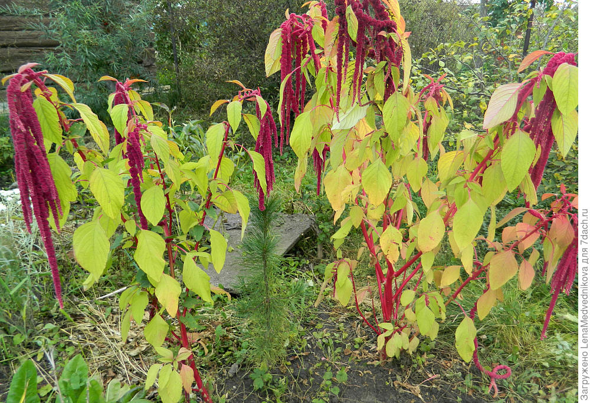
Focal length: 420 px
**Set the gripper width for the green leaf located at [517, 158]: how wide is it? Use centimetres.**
I'd put it at 6.4 cm.

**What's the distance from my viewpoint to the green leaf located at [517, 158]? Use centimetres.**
Depth: 83.0 cm.

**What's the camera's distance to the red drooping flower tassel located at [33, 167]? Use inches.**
Depth: 29.6 in.

